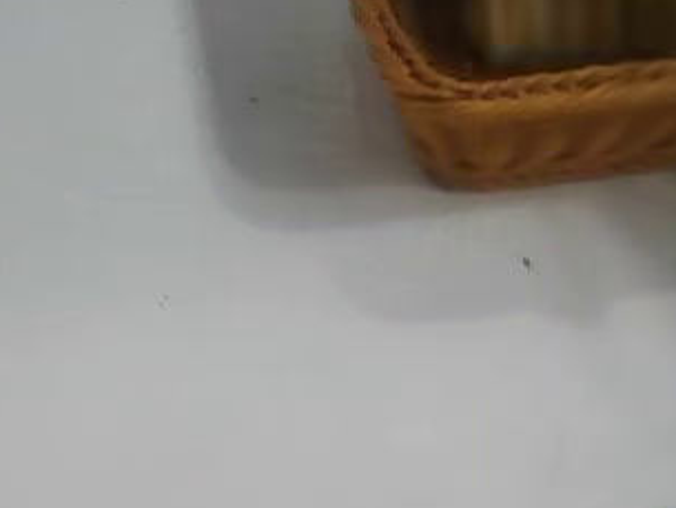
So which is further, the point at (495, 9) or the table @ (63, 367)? the point at (495, 9)
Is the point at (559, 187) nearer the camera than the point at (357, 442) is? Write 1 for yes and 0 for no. 0
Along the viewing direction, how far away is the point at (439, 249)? roughly 17.1 inches
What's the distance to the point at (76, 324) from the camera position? roughly 16.1 inches
